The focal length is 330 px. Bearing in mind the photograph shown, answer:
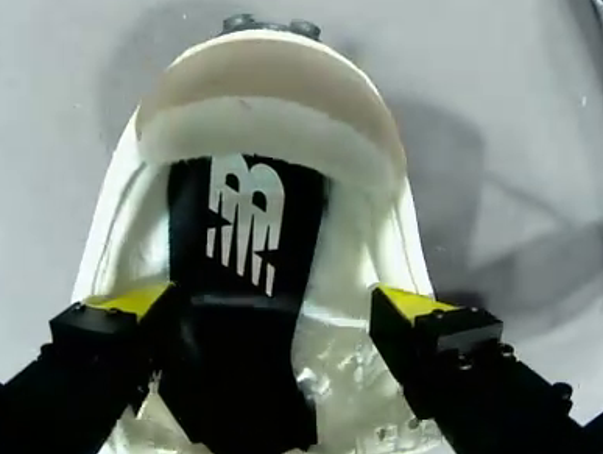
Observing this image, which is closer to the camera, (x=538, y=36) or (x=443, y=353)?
(x=443, y=353)

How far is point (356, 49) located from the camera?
0.499ft

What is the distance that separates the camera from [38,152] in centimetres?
13.7

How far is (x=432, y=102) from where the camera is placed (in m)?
0.166

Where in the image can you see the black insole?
(243,241)

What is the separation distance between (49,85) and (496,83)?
0.270m

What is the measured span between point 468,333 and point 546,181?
198 millimetres

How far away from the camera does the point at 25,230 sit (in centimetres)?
14.6

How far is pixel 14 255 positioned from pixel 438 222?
262 millimetres

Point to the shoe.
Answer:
[351, 155]

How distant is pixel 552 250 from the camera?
0.213m

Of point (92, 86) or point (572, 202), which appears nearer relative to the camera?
point (92, 86)

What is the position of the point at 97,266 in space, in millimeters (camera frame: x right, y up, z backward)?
(-60, -14, -84)

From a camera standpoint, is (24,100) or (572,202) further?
(572,202)

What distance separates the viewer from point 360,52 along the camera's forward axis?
153 millimetres

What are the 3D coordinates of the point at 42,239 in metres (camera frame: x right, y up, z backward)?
(-0.149, -0.015, -0.149)

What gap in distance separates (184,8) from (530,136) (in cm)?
23.4

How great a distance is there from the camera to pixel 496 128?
0.582 feet

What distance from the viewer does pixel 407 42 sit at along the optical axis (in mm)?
155
